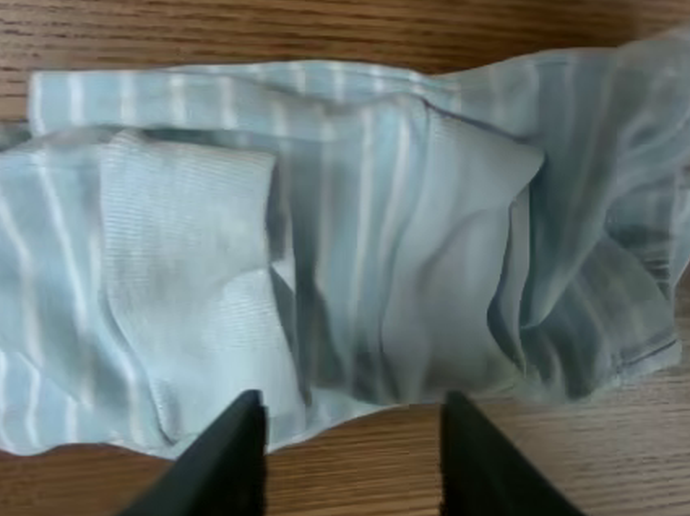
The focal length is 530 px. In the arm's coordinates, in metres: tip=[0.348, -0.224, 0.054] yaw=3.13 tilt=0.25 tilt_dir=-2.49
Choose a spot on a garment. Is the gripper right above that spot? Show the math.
Garment: at (351, 237)
Going straight down, the gripper lands at: (321, 310)
Offset right in the picture ~ 0.008 m
Offset up in the picture ~ 0.019 m
Picture right, in the arm's axes = (cos(yaw), sin(yaw)) = (cos(3.13), sin(3.13)) = (-1.000, 0.012)
Picture up, in the arm's axes = (-sin(yaw), cos(yaw)) = (-0.012, -1.000)
Move = offset right * picture right + offset up * picture up = 0.008 * (-1.000, 0.012) + 0.019 * (-0.012, -1.000) = (-0.008, -0.019) m
Target = tip + move = (0.348, -0.224) + (-0.008, -0.019) = (0.340, -0.243) m
Length of the move = sqrt((-0.008)**2 + (-0.019)**2) = 0.021 m
Lined up (within 0.02 m)? 0.021 >= 0.02, so no
